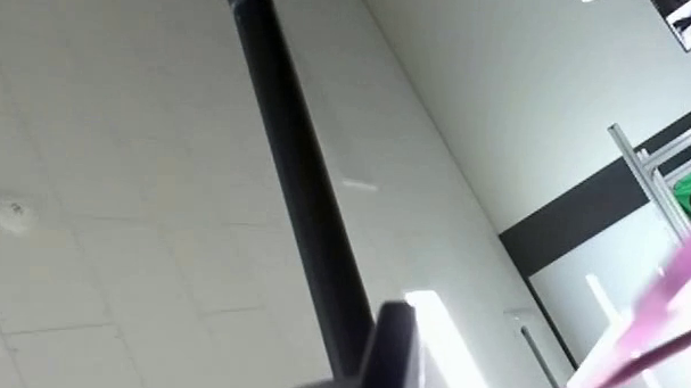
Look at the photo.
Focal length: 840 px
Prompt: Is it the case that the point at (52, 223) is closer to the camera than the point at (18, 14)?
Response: yes

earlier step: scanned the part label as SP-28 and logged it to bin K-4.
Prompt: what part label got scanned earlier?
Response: the part label scanned was SP-28.

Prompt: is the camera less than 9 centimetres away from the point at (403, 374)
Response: no

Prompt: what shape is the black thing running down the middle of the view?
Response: a long, straight pole

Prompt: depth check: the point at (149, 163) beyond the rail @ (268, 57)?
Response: yes

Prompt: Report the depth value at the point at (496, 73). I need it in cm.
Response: ~481 centimetres

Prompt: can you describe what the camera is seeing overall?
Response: the camera is tilted and looking up at a pale ceiling and a white wall with a dark stripe. a long black pole crosses the view, with a bright light near the bottom. on the right there's some silvery metal framing and a blurry pink thing close to the camera.

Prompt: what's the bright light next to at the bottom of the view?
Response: the black pole

